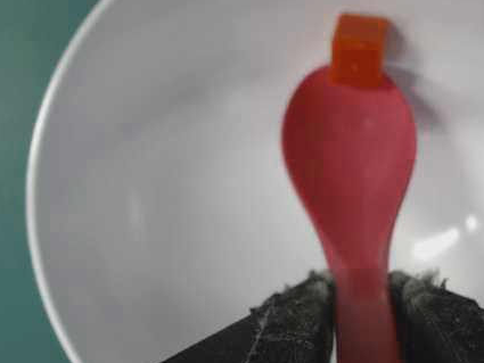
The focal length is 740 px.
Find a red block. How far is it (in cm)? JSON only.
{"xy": [359, 49], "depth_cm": 19.4}
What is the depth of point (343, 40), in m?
0.194
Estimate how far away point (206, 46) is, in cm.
21.3
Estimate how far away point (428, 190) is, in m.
0.241
